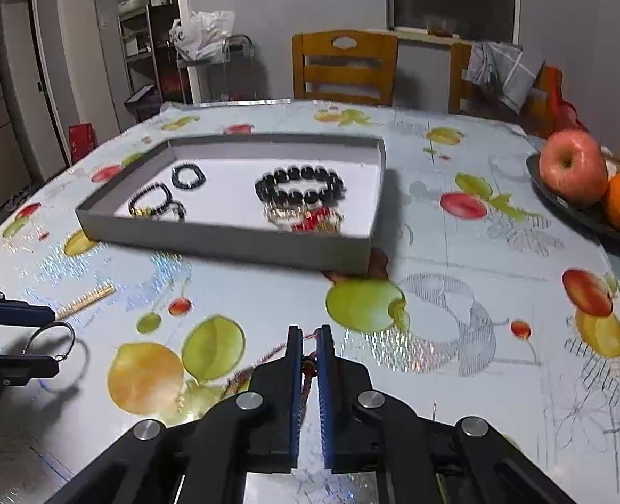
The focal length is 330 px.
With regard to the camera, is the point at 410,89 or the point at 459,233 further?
the point at 410,89

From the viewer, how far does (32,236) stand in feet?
1.022

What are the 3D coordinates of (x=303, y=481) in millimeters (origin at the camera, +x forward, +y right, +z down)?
(129, -3, 110)

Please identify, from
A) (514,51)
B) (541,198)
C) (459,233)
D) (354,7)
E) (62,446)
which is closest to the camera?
(62,446)

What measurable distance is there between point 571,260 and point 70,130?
2717mm

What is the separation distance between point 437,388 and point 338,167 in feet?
0.899

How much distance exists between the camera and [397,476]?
0.053m

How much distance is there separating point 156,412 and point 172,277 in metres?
0.116

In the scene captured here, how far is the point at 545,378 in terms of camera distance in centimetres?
15.7

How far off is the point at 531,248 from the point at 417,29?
123.9 centimetres

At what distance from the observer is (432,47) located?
102.5cm

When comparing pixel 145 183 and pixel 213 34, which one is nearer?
pixel 145 183

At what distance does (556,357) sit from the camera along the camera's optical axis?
16.6 cm

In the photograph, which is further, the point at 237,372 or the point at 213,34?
the point at 213,34

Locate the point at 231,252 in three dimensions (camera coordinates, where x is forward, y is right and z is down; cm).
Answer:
(25.0, -6.0, 0.0)

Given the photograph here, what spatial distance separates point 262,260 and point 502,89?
3.580 ft

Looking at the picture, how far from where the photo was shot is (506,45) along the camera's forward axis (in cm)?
87.7

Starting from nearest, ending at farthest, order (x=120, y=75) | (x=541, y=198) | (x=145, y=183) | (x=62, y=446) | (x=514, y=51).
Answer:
1. (x=62, y=446)
2. (x=541, y=198)
3. (x=145, y=183)
4. (x=514, y=51)
5. (x=120, y=75)

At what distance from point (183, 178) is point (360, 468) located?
38.5cm

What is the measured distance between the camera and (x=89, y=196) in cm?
29.5

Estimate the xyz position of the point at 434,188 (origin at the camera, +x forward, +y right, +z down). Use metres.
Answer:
(0.336, 0.136, -0.069)

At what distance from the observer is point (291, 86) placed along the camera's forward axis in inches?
52.20

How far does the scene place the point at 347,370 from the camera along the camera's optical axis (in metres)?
0.093
